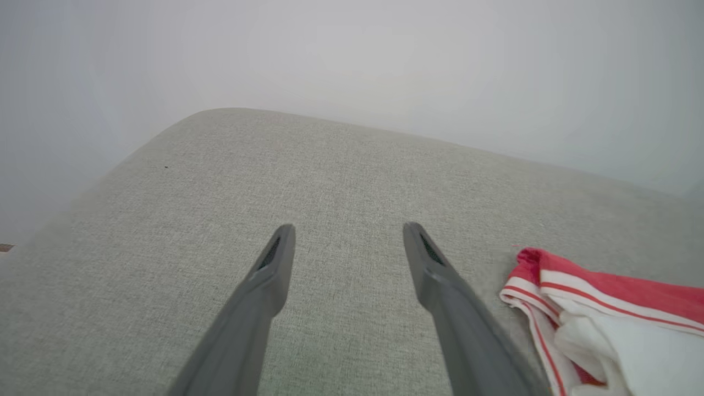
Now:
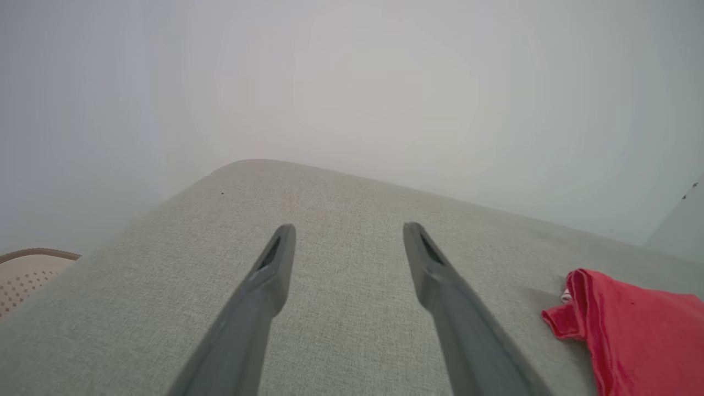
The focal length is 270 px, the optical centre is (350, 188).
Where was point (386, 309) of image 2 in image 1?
[410, 363]
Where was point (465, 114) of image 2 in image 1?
[499, 31]
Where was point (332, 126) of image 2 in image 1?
[319, 57]
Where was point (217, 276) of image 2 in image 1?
[141, 322]
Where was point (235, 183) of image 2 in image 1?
[187, 150]
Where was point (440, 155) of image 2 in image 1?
[462, 91]
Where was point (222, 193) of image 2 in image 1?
[166, 167]
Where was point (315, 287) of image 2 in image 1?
[297, 331]
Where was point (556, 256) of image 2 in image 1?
[636, 236]
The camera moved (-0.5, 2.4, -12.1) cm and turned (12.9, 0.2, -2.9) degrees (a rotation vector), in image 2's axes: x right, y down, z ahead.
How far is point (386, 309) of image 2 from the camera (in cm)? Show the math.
Same point in image 1: (410, 363)
Lens distortion: small
With the camera's turn undone = (410, 363) rotated by (-12.9, -0.2, 2.9) degrees = (409, 470)
Parallax in y = 470 - 309 = 161 px
Pixels from centre = 470 - 188 = 282 px
Depth = (focal length * move down - pixels from centre * move ahead) / parallax = (270 * 2.4 - 282 * (-12.1)) / 161 = (648 - (-3412.2)) / 161 = 4060.2 / 161 = 25.2 cm
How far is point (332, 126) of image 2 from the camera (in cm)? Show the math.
Same point in image 1: (319, 57)
Lens distortion: small
With the camera's turn undone = (319, 57) rotated by (-12.9, -0.2, 2.9) degrees = (325, 124)
Parallax in x = 325 - 332 = -7 px, too small to triangulate
Estimated depth ~ 61.7 cm
